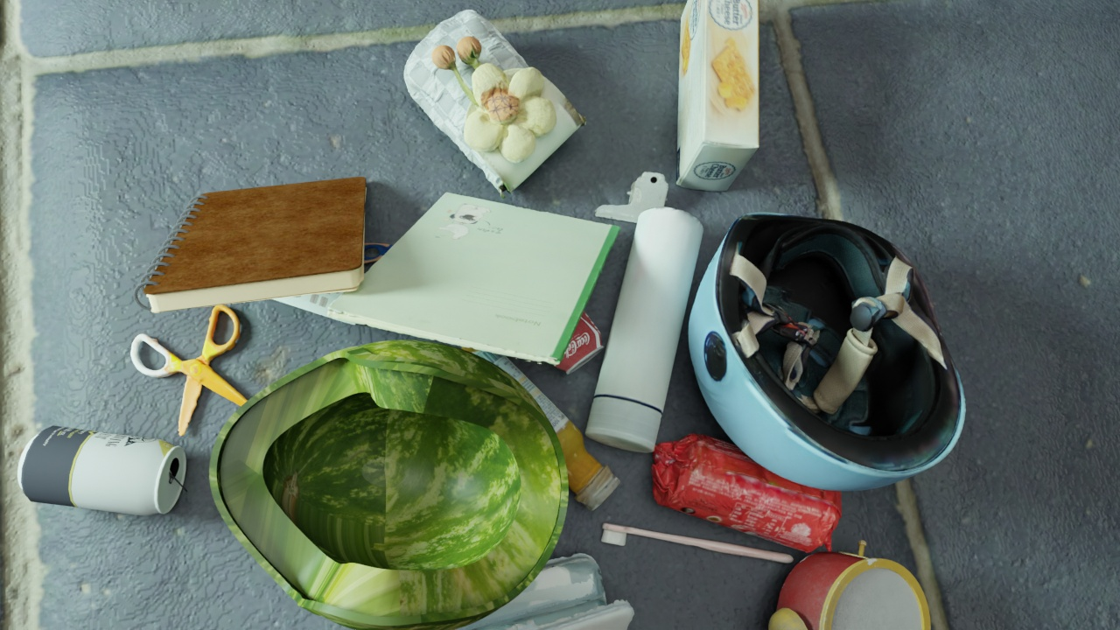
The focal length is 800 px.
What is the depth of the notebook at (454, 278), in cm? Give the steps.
Edges: (332, 301), (566, 348)
True size across the view ~ 20.5 cm
Size in the image = sqrt((566 - 332)**2 + (348 - 301)**2) = 239 px
Distance = focal length * true size / size in the image = 800 * 20.5 / 239 = 68.6 cm
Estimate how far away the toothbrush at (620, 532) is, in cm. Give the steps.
Edges: (604, 532), (791, 562)
True size across the view ~ 17.5 cm
Size in the image = sqrt((791 - 604)**2 + (562 - 532)**2) = 189 px
Distance = focal length * true size / size in the image = 800 * 17.5 / 189 = 74.1 cm
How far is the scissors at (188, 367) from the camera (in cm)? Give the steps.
Edges: (135, 368), (237, 316)
True size across the view ~ 10.5 cm
Size in the image = sqrt((237 - 135)**2 + (368 - 316)**2) = 114 px
Distance = focal length * true size / size in the image = 800 * 10.5 / 114 = 73.7 cm
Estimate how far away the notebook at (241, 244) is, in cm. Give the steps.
Edges: (142, 284), (364, 259)
True size across the view ~ 19.2 cm
Size in the image = sqrt((364 - 142)**2 + (284 - 259)**2) = 223 px
Distance = focal length * true size / size in the image = 800 * 19.2 / 223 = 68.9 cm
